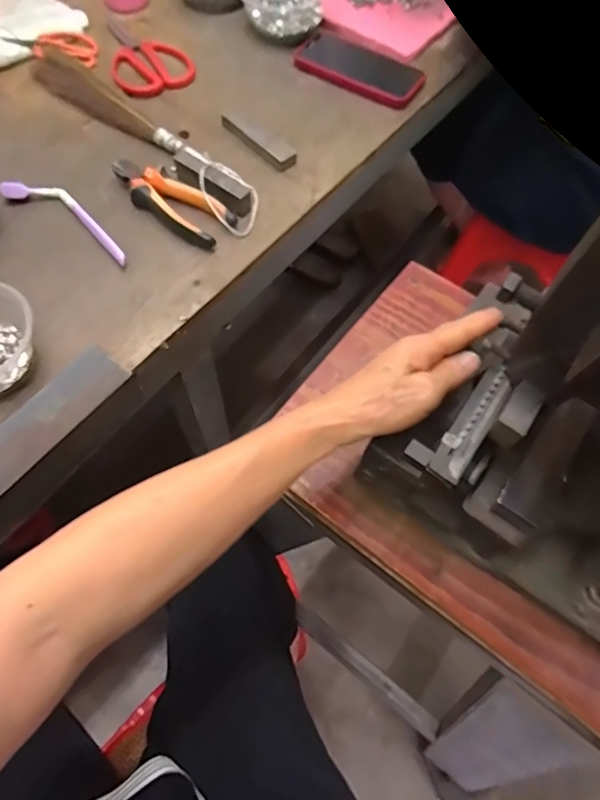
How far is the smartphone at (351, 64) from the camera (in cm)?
65.3
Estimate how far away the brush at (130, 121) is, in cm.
57.0
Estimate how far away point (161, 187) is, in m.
0.513
